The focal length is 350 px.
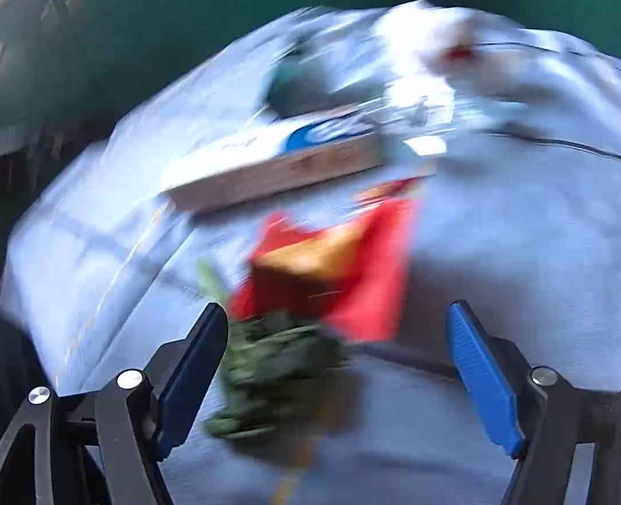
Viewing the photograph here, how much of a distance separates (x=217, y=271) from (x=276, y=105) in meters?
0.127

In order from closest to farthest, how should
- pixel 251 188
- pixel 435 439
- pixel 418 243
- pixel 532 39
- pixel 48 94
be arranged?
1. pixel 435 439
2. pixel 418 243
3. pixel 251 188
4. pixel 532 39
5. pixel 48 94

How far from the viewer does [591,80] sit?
0.710 ft

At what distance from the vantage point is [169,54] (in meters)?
0.699

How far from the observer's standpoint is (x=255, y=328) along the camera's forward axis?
143mm

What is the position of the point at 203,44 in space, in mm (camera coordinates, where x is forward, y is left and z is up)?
(759, 284, 517)

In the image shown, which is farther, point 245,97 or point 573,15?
point 573,15

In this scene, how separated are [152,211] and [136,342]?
0.105m

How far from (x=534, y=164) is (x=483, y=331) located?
0.152 metres

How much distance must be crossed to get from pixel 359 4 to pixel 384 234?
4.850 ft

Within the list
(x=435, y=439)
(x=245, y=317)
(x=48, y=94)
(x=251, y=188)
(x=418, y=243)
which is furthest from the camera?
(x=48, y=94)

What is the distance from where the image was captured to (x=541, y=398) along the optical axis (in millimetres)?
62

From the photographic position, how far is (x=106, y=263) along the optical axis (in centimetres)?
22.5

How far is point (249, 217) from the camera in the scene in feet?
0.711

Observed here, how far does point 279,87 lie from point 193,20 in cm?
70.3

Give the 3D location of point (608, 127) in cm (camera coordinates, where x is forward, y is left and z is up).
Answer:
(18.5, -22.6, 8.9)

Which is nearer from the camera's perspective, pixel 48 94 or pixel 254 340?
pixel 254 340

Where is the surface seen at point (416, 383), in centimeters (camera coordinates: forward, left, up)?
(13.5, -4.3, -5.5)

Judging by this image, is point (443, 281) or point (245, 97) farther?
point (245, 97)

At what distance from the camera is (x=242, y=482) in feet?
0.414

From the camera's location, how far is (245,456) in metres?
0.133

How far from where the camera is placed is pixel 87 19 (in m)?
0.497

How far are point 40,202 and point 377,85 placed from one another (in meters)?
0.376
